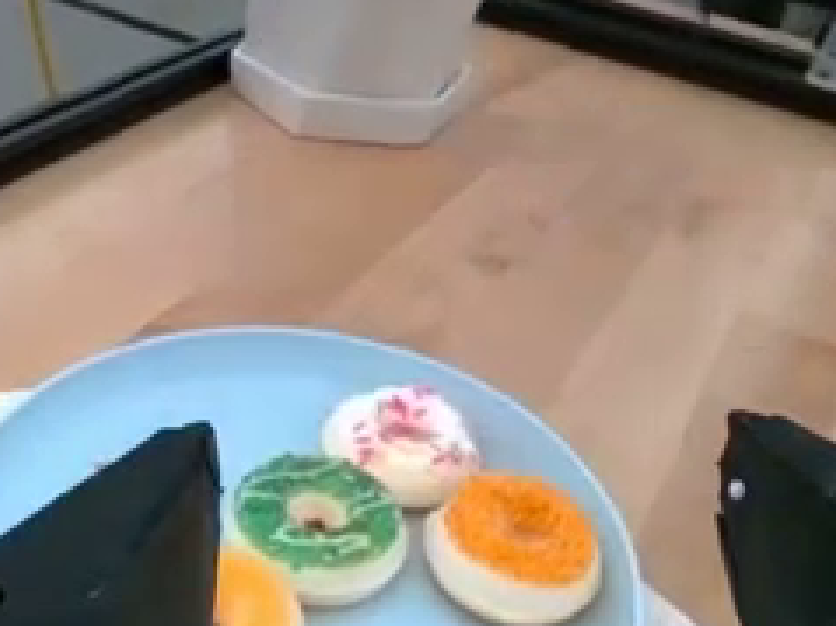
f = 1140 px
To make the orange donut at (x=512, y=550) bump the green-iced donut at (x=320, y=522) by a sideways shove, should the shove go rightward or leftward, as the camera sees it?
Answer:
Leftward
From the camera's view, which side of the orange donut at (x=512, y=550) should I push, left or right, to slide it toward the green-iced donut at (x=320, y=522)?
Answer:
Right
